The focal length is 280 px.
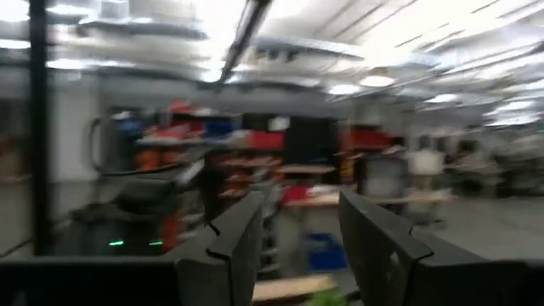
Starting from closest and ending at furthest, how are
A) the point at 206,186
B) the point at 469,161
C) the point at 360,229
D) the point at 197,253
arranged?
1. the point at 197,253
2. the point at 360,229
3. the point at 206,186
4. the point at 469,161

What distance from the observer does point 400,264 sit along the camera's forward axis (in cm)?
6.2

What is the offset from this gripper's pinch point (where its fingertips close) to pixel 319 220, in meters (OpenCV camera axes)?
(0.690, 0.981, 4.053)

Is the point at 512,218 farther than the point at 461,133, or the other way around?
the point at 461,133

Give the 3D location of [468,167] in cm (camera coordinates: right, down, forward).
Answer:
(399.4, 25.1, 554.4)

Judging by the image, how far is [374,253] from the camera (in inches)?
2.94

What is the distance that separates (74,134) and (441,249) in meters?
5.96

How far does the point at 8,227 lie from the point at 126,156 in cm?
191.9

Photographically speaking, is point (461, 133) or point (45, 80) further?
point (461, 133)

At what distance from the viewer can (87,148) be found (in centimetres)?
486.7

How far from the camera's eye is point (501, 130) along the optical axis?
5.48 m

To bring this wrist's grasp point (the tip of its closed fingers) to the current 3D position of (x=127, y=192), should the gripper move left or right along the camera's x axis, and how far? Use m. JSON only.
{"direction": "left", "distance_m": 0.221}

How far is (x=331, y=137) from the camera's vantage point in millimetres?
5053

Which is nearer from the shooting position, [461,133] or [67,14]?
[67,14]

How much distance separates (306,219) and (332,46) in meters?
2.73

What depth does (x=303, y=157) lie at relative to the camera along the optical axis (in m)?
4.88

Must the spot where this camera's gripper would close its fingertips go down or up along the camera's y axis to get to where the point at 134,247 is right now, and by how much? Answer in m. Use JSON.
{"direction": "down", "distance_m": 0.099}

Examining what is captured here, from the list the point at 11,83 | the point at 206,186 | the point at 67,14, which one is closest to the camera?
the point at 206,186

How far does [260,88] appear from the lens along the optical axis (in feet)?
16.98

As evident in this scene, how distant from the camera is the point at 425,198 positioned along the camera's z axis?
268.3 centimetres

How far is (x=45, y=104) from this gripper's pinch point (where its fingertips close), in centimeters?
65.8

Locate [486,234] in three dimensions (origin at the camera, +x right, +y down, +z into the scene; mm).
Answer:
(2936, 1092, 3730)

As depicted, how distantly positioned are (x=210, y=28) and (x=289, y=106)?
2.13 m

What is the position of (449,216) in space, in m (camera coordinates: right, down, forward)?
(2.934, 1.026, 4.528)

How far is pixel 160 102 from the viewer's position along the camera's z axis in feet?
16.44

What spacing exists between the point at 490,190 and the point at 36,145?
23.033 ft

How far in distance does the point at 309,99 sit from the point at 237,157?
10.811 ft
